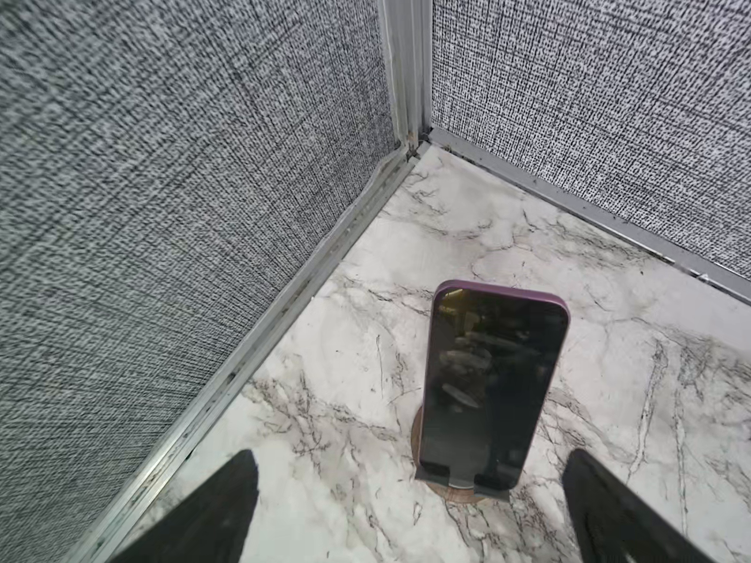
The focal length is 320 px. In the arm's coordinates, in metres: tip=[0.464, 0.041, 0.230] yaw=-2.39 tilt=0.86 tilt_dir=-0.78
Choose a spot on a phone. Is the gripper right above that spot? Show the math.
Phone: at (496, 329)
Spot straight below the gripper: (414, 446)
Gap right in the image ≈ 0.046 m
Gap up in the image ≈ 0.057 m
Image right, in the arm's axes = (cos(yaw), sin(yaw)) = (cos(-2.39), sin(-2.39)) = (-0.731, -0.683)
Image up, in the arm's axes = (-sin(yaw), cos(yaw)) = (0.683, -0.731)
Move = gap right * image right + gap up * image up = 0.046 * (-0.731, -0.683) + 0.057 * (0.683, -0.731) = (0.005, -0.073) m
Target = tip + move = (0.464, 0.041) + (0.005, -0.073) = (0.469, -0.032) m
Distance to move = sqrt(0.005^2 + (-0.073)^2) = 0.073 m
Lined up (within 0.02 m)? 0.073 >= 0.02, so no
